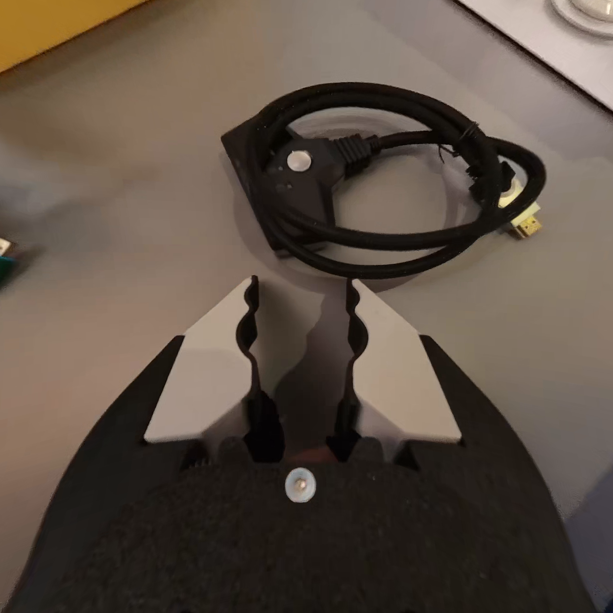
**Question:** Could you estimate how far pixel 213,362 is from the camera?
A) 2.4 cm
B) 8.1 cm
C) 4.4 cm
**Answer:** B)

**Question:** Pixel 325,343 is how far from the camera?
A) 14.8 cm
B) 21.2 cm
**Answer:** A)

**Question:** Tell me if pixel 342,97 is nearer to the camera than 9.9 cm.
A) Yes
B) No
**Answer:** B)

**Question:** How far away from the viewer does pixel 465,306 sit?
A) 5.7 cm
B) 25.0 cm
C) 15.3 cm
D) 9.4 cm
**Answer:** C)

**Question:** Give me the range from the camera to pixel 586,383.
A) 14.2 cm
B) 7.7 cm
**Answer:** A)

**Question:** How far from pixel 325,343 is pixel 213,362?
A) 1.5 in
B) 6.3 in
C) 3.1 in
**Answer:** C)

